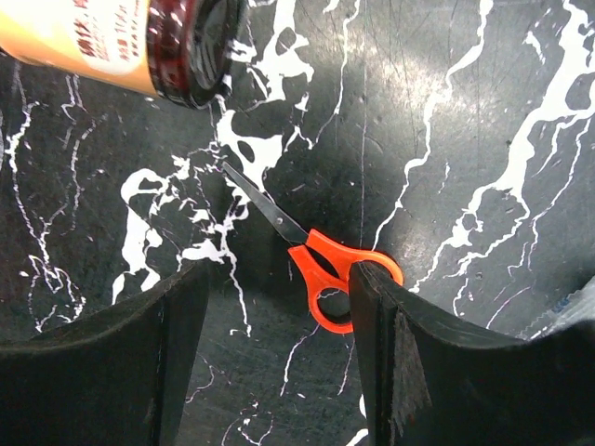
<question>Which would the camera see as farther away: the spot at <201, 348> or the spot at <85, 331>?</question>
<answer>The spot at <201, 348>.</answer>
<question>Tell me the distance from the camera to the spot at <243, 16>.</question>
<answer>13.0 cm.</answer>
<question>For this image, determine the depth of the spot at <289, 300>.</question>
<answer>16.8 cm.</answer>
<question>what depth is the spot at <384, 378> at</question>
<answer>9.7 cm.</answer>
<question>Need to know the nearer one: the spot at <220, 414> or the spot at <228, 168>.</question>
<answer>The spot at <228, 168>.</answer>
<question>what is distance between the spot at <85, 331> and the spot at <243, 16></question>
<answer>11.4 cm.</answer>
<question>Length of the straight line joining the spot at <384, 378> and the spot at <228, 168>?</question>
<answer>9.7 cm.</answer>
